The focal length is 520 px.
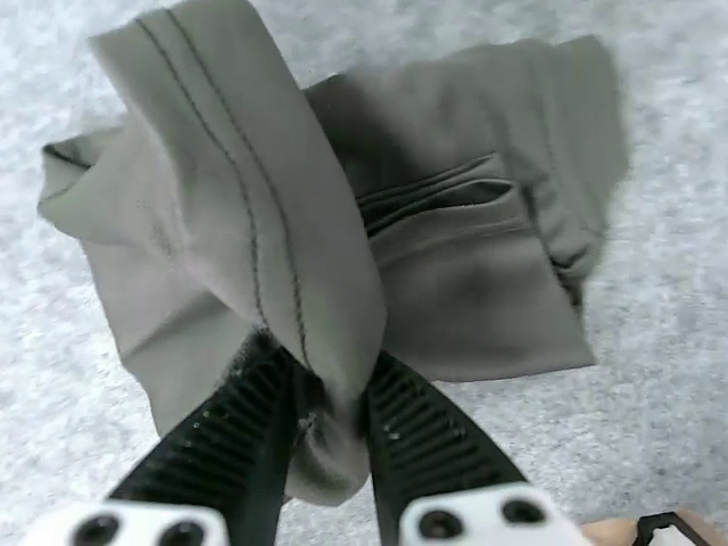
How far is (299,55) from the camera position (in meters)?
0.181

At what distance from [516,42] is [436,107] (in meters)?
0.037

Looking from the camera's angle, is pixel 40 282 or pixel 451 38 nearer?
pixel 451 38

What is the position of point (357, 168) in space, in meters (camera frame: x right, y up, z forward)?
(0.003, 0.035, 0.183)

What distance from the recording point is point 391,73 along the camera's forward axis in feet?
0.590

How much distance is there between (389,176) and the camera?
18.3 cm

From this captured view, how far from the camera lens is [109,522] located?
0.073 metres

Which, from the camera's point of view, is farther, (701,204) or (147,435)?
(147,435)

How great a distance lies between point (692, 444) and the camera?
9.22 inches

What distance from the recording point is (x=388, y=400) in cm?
10.5

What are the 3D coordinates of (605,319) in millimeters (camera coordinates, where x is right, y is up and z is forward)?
(105, -22, 214)

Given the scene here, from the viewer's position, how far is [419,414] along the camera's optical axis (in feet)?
0.327

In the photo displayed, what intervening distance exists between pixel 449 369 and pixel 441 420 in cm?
10.8

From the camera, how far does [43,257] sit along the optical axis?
0.205m

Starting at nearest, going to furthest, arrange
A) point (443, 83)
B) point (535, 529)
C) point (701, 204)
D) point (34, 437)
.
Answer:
1. point (535, 529)
2. point (443, 83)
3. point (701, 204)
4. point (34, 437)

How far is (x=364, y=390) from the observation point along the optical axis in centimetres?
11.4

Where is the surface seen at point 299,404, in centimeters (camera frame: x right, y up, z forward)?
(-1.1, -3.1, 11.7)

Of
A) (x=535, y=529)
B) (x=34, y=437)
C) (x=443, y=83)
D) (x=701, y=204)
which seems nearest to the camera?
(x=535, y=529)

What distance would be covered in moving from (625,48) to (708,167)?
0.186 feet

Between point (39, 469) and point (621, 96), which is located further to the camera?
point (39, 469)

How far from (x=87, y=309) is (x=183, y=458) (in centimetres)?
14.8

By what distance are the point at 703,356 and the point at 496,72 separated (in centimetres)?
15.1

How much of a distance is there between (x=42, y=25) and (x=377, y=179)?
12.7 cm
